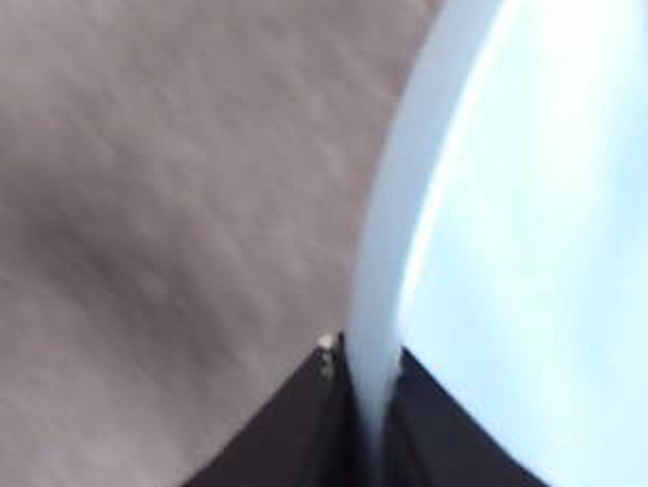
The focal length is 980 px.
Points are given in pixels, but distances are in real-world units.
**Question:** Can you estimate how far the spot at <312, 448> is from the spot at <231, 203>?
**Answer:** 25.5 centimeters

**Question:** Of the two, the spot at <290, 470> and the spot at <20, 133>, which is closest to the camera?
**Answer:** the spot at <290, 470>

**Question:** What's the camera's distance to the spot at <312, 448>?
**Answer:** 10.0 centimeters

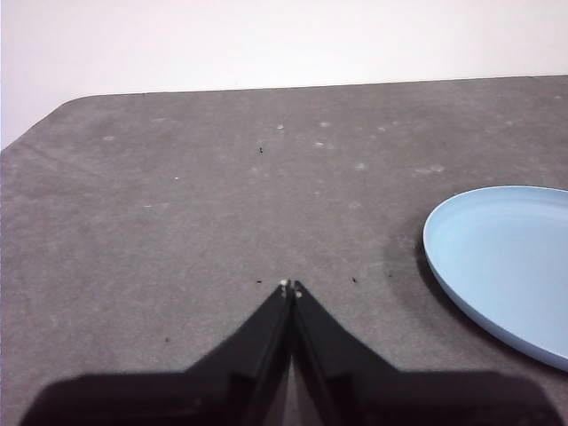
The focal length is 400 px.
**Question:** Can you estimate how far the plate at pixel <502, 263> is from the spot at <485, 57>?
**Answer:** 58.4 centimeters

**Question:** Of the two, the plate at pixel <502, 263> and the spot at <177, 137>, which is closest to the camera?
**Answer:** the plate at pixel <502, 263>

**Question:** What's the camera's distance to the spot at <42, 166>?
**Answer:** 48.8 centimeters

